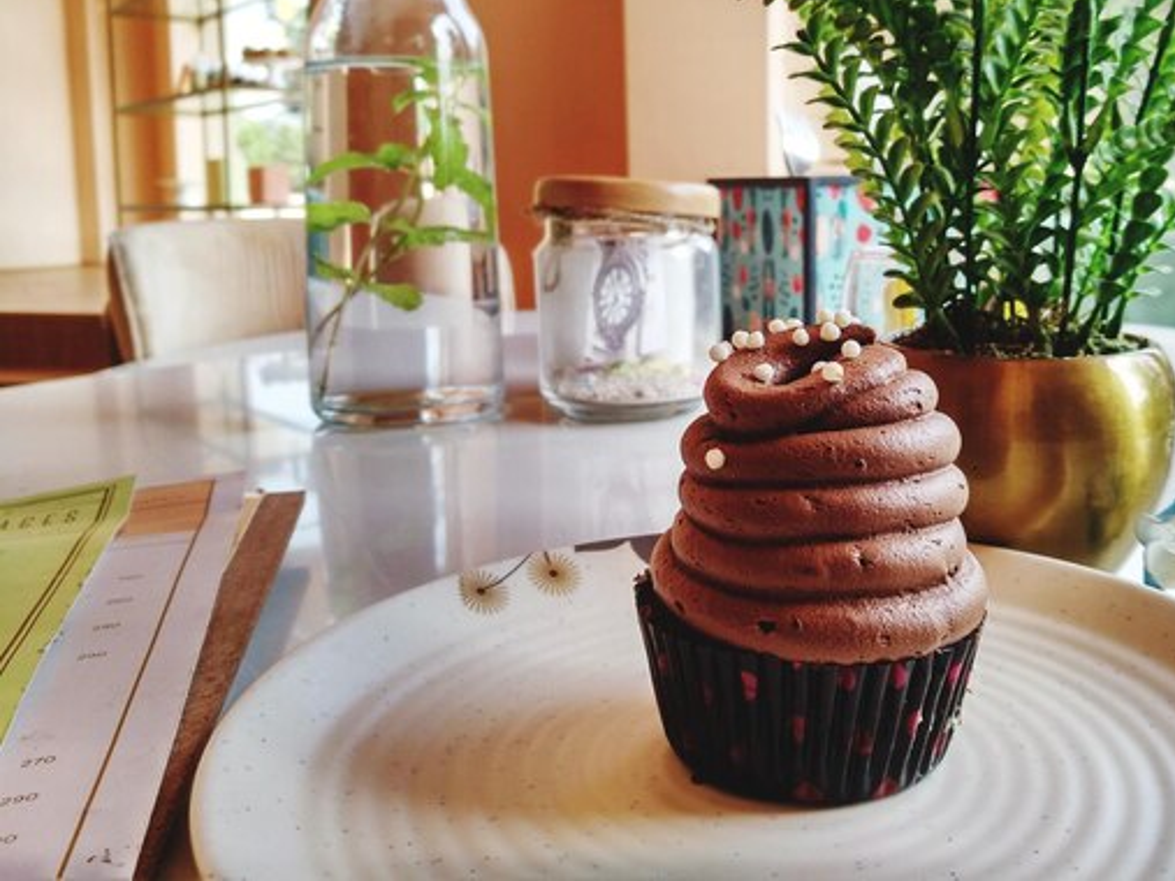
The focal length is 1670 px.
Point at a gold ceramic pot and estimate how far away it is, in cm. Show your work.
Position in the image: (1060, 446)
Endpoints: (902, 351), (1166, 476)
Apparent size = √((1166 − 902)² + (476 − 351)²) = 292 px
Real size ≈ 8.0 cm
Depth = focal length × real size / apparent size = 1670 × 8.0 / 292 = 45.8 cm
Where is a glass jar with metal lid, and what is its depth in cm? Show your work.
Position in the image: (626, 295)
Endpoints: (624, 418), (629, 179)
Apparent size = √((629 − 624)² + (418 − 179)²) = 239 px
Real size ≈ 9.9 cm
Depth = focal length × real size / apparent size = 1670 × 9.9 / 239 = 69.2 cm
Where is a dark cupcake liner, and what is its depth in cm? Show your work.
Position in the image: (798, 712)
Endpoints: (654, 685), (951, 736)
Apparent size = √((951 − 654)² + (736 − 685)²) = 301 px
Real size ≈ 6.8 cm
Depth = focal length × real size / apparent size = 1670 × 6.8 / 301 = 37.7 cm
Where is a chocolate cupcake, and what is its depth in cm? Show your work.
Position in the image: (812, 573)
Endpoints: (803, 801), (826, 323)
Apparent size = √((826 − 803)² + (801 − 323)²) = 479 px
Real size ≈ 11.1 cm
Depth = focal length × real size / apparent size = 1670 × 11.1 / 479 = 38.7 cm
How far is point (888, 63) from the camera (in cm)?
45.9
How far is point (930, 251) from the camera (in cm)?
46.2
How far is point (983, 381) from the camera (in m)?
0.454
